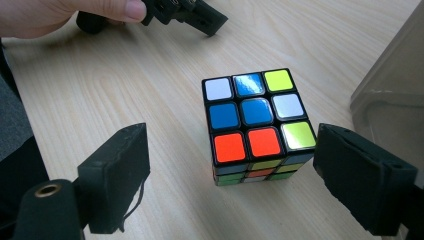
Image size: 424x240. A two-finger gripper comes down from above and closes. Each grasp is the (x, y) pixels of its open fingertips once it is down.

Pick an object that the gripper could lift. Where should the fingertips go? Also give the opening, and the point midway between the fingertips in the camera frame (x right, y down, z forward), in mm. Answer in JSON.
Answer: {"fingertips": [[184, 140], [317, 134]], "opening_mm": 90, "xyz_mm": [27, 12, 148]}

